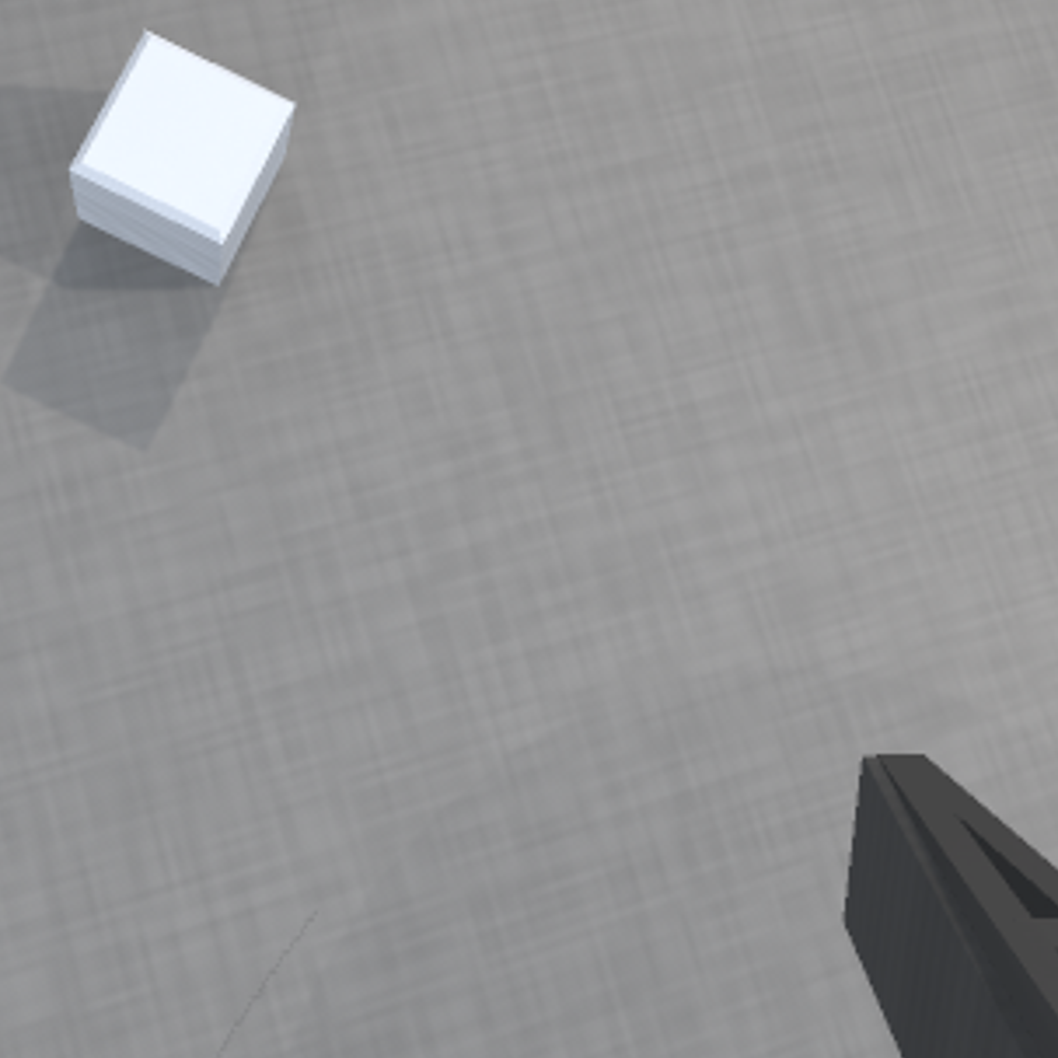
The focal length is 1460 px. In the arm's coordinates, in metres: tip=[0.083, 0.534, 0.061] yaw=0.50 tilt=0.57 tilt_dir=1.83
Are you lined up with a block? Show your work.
Block: pixel (179, 158)
Going straight down, the gripper lands at: (221, 771)
Offset right in the image ≈ -0.008 m
Offset up in the image ≈ 0.092 m
Image right, in the arm's axes = (cos(yaw), sin(yaw)) = (cos(0.50), sin(0.50)) = (0.878, 0.479)
Image up, in the arm's axes = (-sin(yaw), cos(yaw)) = (-0.479, 0.878)
Move = offset right × image right + offset up × image up = -0.008 × (0.878, 0.479) + 0.092 × (-0.479, 0.878) = (-0.051, 0.077) m
Goal = tip + move = (0.083, 0.534) + (-0.051, 0.077) = (0.032, 0.611) m
Length of the move = √((-0.051)² + 0.077²) = 0.092 m
Lined up (within 0.02 m)? 0.092 ≥ 0.02, so no
